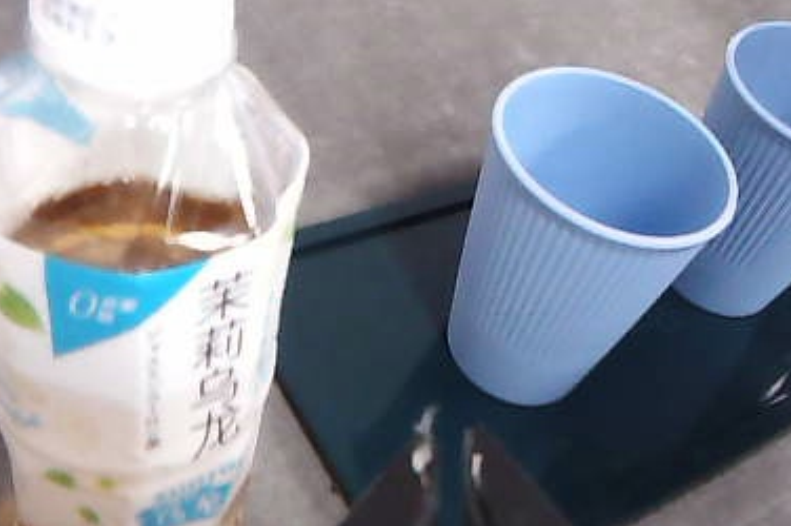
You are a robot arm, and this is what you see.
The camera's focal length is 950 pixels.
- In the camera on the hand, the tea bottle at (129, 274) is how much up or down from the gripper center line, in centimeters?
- 1.0 centimeters up.
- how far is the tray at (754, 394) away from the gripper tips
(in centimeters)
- 30.6 centimeters.
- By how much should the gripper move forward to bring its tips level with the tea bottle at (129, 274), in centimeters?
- 3.8 centimeters.
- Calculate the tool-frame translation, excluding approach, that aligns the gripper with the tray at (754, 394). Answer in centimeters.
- 12.4 centimeters right and 13.2 centimeters down.
